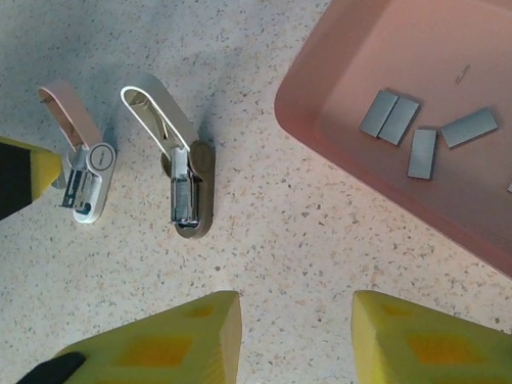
In this image, the stapler near (76, 163) sits on the gripper's left.
The gap between the jaw tips and the salmon-pink tray near (309, 107) is about 167mm.
Moving straight along its axis, the tool tip reaches the level of the stapler near (76, 163) after 213mm.
